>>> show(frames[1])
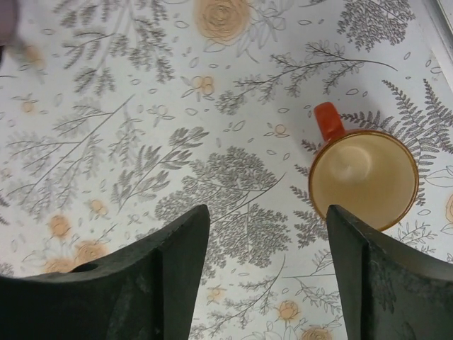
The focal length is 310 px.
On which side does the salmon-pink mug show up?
right

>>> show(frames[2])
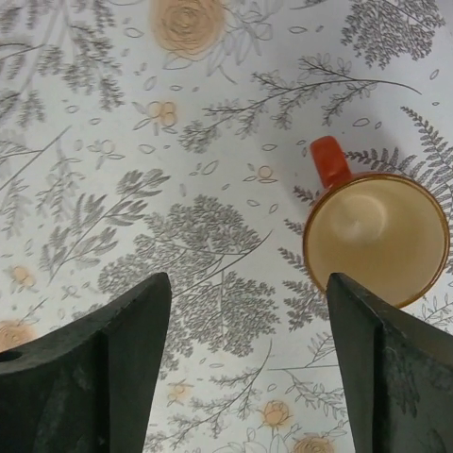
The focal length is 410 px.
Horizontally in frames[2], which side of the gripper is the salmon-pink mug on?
right

